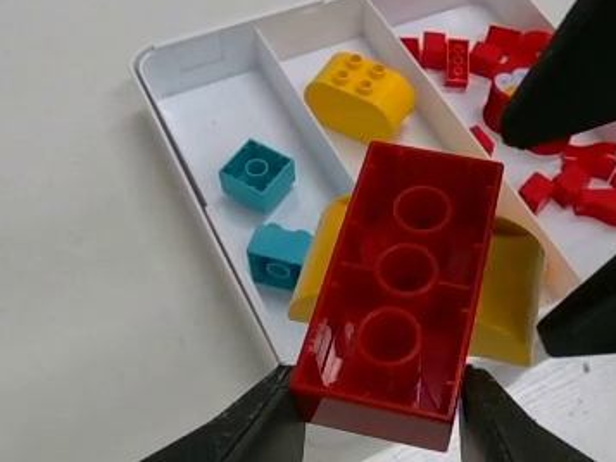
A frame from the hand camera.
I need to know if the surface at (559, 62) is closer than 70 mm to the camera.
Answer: No.
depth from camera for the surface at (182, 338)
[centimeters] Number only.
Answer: 37.5
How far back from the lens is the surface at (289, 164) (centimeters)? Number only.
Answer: 40.3
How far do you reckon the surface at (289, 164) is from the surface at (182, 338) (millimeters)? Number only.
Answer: 116
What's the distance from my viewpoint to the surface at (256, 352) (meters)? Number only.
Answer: 0.368
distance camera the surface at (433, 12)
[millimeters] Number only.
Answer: 510
